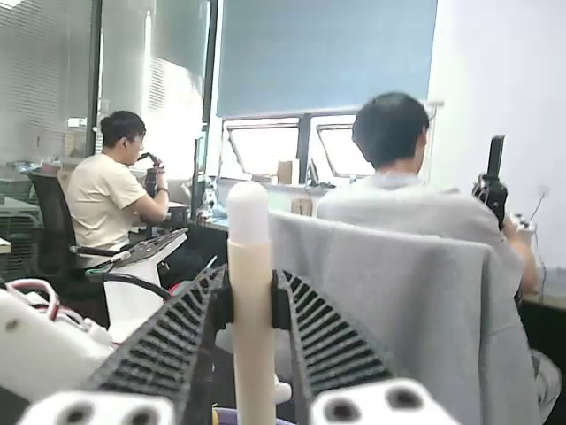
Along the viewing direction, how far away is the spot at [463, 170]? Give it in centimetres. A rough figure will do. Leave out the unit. 221
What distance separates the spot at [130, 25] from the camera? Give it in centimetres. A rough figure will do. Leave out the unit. 336
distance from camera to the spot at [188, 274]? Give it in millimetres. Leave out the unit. 2346
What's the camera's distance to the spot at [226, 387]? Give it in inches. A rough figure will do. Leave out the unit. 24
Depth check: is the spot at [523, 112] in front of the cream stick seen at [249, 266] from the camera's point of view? No
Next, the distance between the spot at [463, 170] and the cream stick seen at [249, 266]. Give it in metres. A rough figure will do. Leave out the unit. 2.34
